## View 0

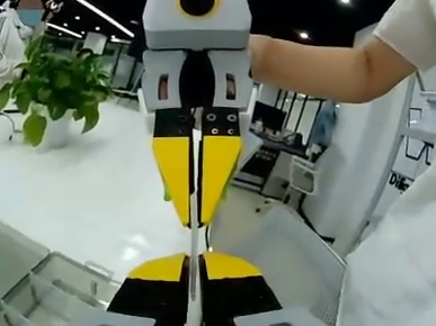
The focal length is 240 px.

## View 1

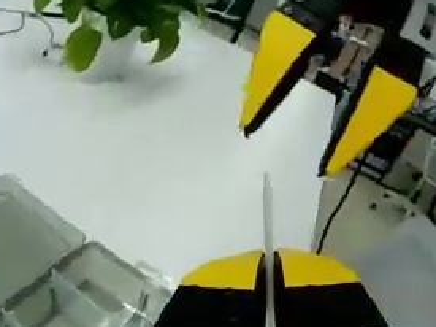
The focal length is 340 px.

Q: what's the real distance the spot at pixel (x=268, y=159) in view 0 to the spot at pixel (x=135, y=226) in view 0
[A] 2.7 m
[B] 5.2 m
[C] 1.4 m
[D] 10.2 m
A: [A] 2.7 m
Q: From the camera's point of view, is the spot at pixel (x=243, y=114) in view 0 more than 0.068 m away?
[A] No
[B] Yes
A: [B] Yes
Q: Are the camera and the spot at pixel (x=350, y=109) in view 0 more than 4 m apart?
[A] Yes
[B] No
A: [B] No
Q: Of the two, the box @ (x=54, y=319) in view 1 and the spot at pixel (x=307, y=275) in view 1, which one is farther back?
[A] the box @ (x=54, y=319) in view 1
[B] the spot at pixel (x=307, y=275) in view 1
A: [A] the box @ (x=54, y=319) in view 1
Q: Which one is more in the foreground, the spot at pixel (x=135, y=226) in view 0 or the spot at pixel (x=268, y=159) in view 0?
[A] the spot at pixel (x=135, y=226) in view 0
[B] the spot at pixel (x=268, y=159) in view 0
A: [A] the spot at pixel (x=135, y=226) in view 0
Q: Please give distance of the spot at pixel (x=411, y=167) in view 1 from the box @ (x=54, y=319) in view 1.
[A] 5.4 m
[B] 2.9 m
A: [B] 2.9 m
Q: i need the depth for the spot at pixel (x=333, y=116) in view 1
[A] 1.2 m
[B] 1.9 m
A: [A] 1.2 m
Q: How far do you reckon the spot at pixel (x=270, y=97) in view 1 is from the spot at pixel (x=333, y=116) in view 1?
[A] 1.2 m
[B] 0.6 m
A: [A] 1.2 m
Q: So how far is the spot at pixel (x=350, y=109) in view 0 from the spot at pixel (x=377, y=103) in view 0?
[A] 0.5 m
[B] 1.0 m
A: [A] 0.5 m
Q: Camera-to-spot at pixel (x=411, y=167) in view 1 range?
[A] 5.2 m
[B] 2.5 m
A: [B] 2.5 m
